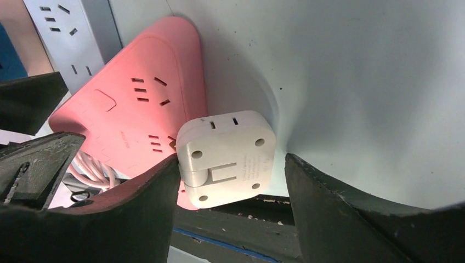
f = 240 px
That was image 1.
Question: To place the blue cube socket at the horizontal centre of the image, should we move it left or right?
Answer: right

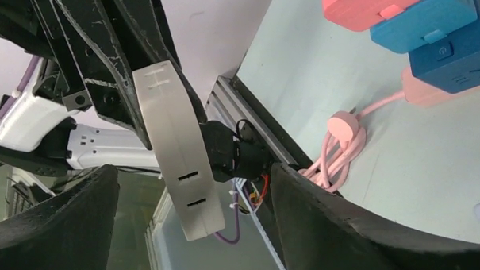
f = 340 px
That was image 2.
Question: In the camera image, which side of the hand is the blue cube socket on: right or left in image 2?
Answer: right

